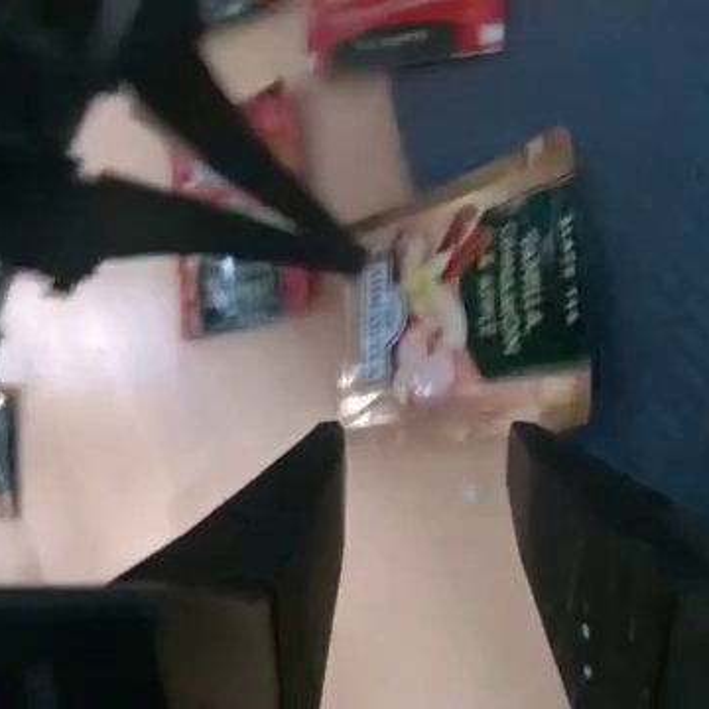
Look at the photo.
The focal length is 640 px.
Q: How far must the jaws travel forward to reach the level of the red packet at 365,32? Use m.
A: about 0.108 meters
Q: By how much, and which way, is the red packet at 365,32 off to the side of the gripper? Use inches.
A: left: 0.4 inches
